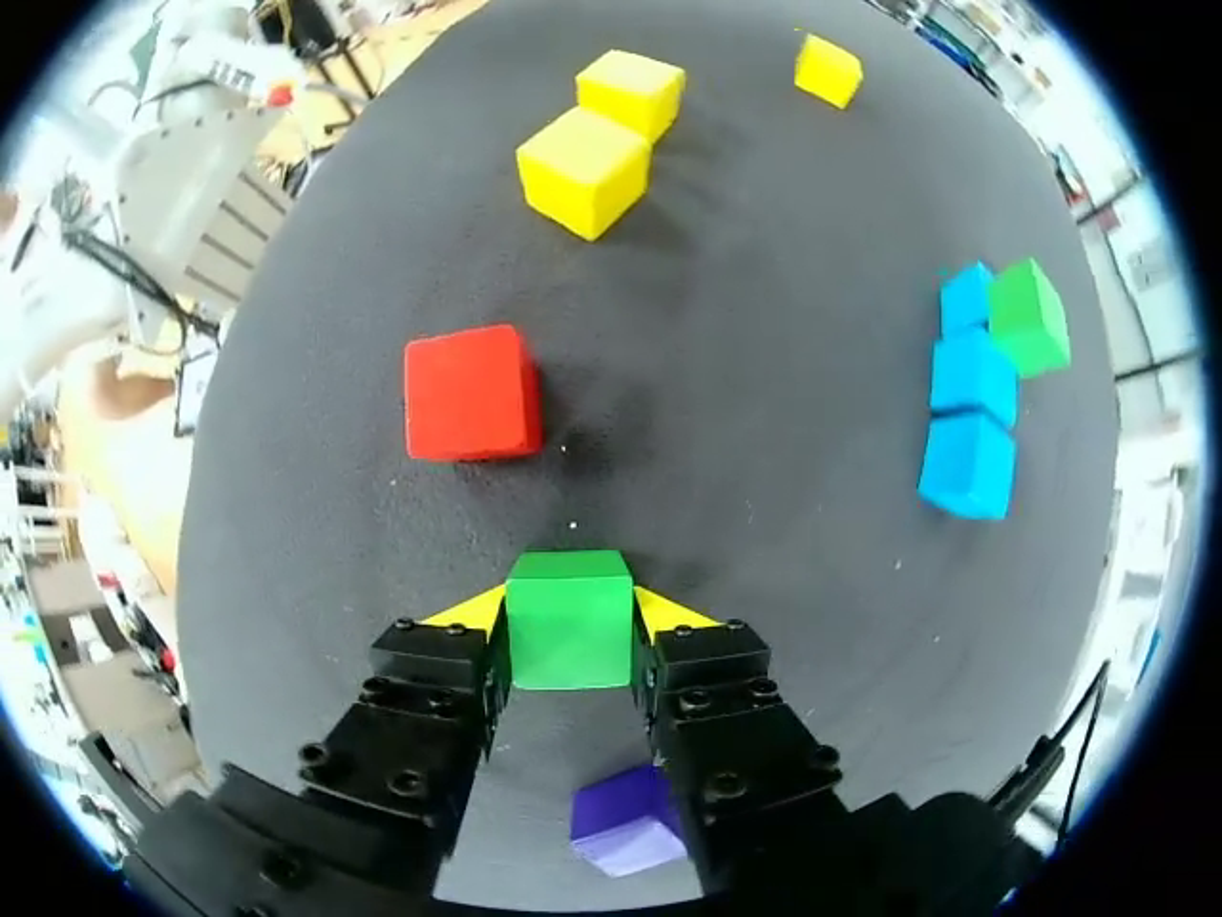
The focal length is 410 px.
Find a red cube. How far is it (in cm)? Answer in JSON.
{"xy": [472, 392], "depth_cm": 9.0}
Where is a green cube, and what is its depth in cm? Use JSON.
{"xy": [569, 648], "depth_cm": 8.5}
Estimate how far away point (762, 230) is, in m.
0.12
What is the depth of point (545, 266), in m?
0.12
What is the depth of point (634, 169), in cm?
10.5
